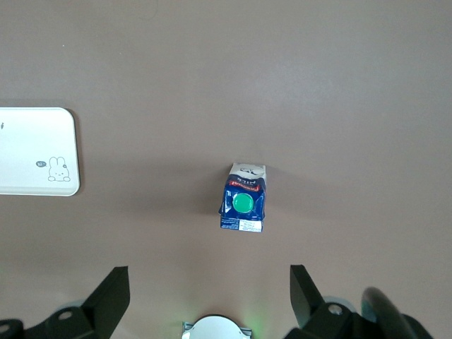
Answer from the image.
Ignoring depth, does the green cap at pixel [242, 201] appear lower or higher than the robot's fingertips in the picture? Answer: The green cap at pixel [242, 201] is higher in the picture.
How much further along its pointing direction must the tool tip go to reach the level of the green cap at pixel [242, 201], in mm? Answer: Still 291 mm.
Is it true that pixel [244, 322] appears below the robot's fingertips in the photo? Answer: Yes.
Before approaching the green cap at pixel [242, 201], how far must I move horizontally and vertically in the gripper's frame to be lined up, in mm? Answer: It's 38 mm right and 26 mm down.
